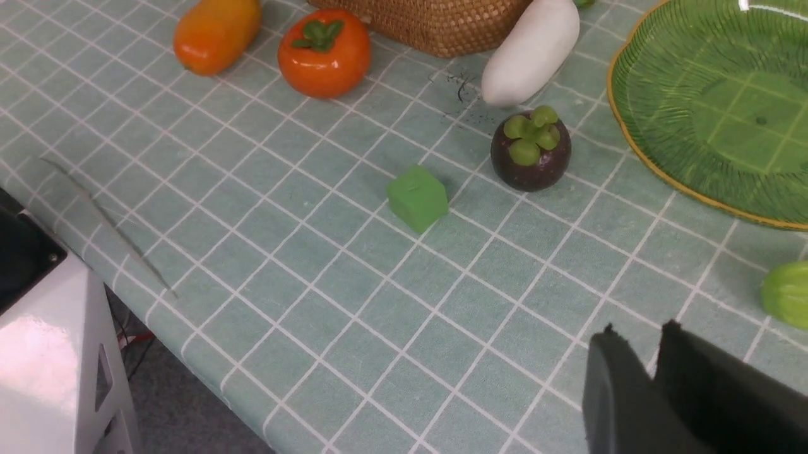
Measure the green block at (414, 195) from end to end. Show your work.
Real size ≈ 4.6 cm
Edges: (399, 176), (435, 220)
Size in the image = √((435 − 399)² + (220 − 176)²) = 57 px
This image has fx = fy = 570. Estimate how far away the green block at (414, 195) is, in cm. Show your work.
Distance = focal length × real size / size in the image = 570 × 4.6 / 57 = 46.0 cm
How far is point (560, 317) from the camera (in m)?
0.413
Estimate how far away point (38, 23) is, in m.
0.700
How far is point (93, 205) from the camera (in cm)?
52.5
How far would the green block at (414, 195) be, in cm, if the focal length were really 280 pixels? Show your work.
Distance = focal length × real size / size in the image = 280 × 4.6 / 57 = 22.6 cm
